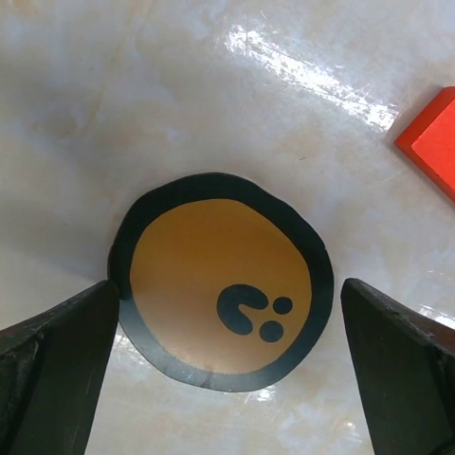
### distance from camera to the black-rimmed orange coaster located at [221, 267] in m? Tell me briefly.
The black-rimmed orange coaster sits about 0.15 metres away.

